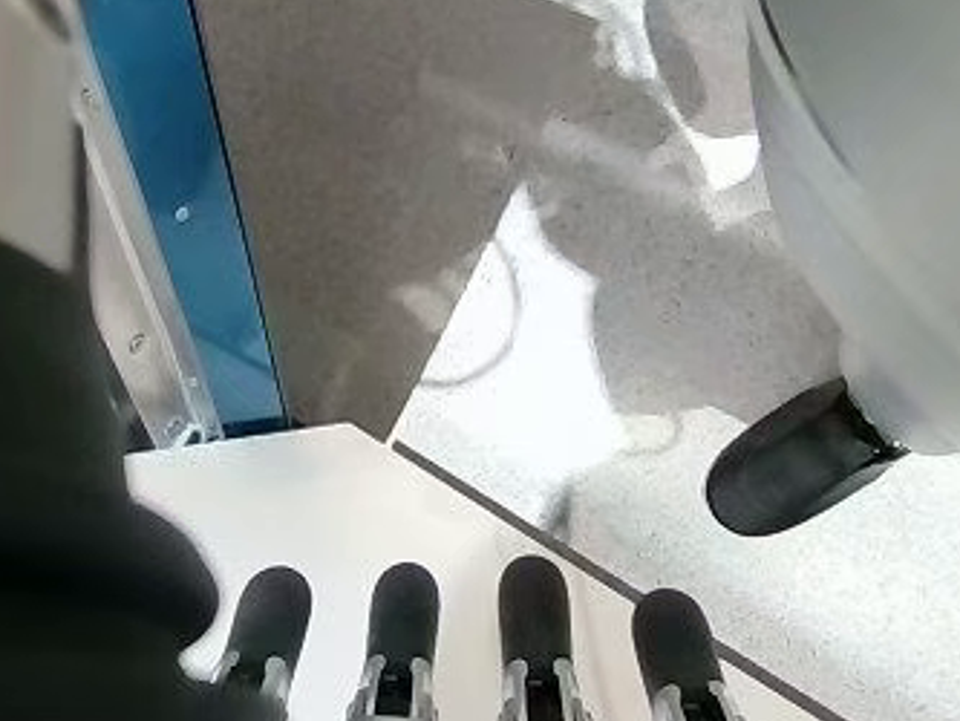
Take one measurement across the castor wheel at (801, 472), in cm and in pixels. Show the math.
True span ≈ 6.2 cm
Endpoints: (766, 420), (825, 509)
Span in the image = √((825 - 766)² + (509 - 420)²) = 107 px
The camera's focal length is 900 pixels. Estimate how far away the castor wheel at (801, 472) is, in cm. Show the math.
Depth = focal length · true span / span in the image = 900 · 6.2 / 107 = 52.1 cm
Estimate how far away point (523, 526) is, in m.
0.635
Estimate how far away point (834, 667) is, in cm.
57.1
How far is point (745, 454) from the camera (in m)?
0.567
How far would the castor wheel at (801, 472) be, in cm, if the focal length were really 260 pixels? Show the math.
Depth = focal length · true span / span in the image = 260 · 6.2 / 107 = 15.1 cm
